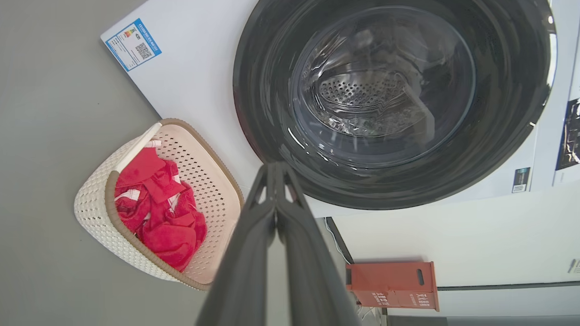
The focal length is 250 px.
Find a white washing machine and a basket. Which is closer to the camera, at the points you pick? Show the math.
White washing machine: at (395, 71), depth ≈ 46.5 cm
Basket: at (186, 149), depth ≈ 56.3 cm
Comparison: 46.5 < 56.3
Answer: white washing machine
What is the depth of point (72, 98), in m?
0.459
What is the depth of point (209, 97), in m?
0.540
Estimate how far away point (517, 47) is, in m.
0.346
